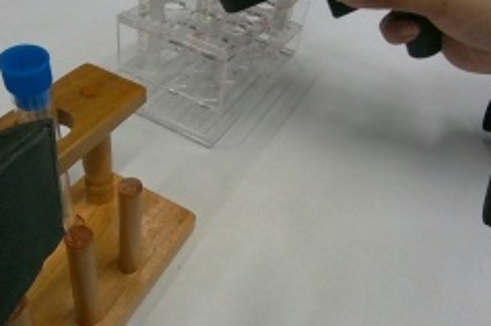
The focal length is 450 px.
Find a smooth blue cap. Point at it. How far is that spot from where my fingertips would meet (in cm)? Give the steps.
Where the fingertips would meet: pixel (269, 152), depth ≈ 11.4 cm
Smooth blue cap: pixel (23, 60), depth ≈ 14.9 cm
Ahead = object depth - fingertip depth = 14.9 - 11.4 = 3.5 cm
Right of the fingertips ≈ -7.9 cm
Down from the fingertips ≈ -2.8 cm
Straight-line distance = sqrt(ahead^2 + right^2 + down^2) = sqrt(3.5^2 + (-7.9)^2 + (-2.8)^2) = 9.1 cm
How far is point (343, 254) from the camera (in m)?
0.252
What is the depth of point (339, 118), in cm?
34.9
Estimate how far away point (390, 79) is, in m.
0.404
